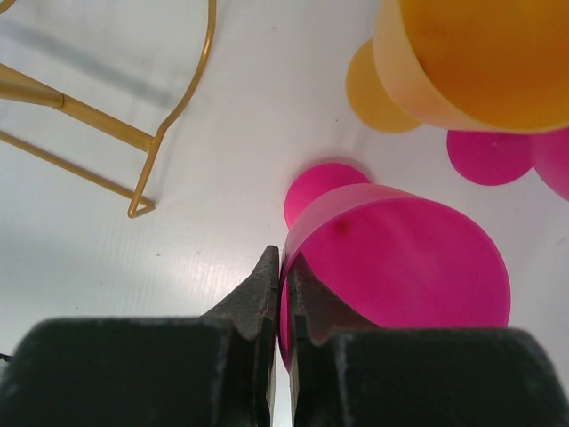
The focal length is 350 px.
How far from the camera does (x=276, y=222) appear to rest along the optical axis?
0.955 ft

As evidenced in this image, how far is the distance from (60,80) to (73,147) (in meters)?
0.05

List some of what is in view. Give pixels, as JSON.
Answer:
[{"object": "orange glass", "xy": [480, 53]}, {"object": "pink wine glass", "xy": [399, 257]}]

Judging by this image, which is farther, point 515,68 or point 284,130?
point 284,130

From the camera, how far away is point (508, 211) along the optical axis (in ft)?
0.92

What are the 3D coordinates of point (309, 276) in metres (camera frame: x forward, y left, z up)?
(0.107, -0.007, -0.019)

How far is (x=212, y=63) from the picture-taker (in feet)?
0.88

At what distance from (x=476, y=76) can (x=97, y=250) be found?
1.018 ft

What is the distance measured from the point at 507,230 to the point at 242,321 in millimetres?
283

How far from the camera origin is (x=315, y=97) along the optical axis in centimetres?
27.0

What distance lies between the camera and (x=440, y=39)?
19.3cm

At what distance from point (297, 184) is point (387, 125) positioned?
0.08m

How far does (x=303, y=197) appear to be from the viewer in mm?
273

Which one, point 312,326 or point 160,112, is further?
point 160,112

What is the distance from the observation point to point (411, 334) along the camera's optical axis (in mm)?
33

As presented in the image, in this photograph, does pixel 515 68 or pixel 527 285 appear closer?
pixel 515 68

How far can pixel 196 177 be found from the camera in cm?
28.6

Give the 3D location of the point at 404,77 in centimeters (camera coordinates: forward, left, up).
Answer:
(12.6, -4.3, 4.9)
